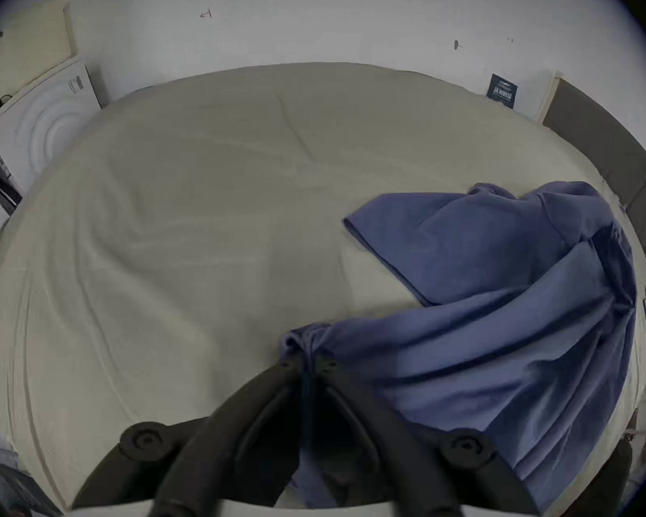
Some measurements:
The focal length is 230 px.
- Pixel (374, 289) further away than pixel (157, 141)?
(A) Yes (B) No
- (B) No
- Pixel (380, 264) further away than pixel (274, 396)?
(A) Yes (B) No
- (A) Yes
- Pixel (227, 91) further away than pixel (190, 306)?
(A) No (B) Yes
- (B) Yes
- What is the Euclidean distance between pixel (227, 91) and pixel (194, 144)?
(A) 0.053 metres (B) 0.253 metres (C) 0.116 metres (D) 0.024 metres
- (B) 0.253 metres
